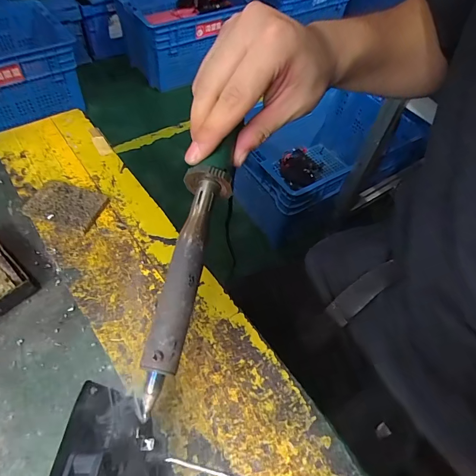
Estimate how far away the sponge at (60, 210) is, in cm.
29.0
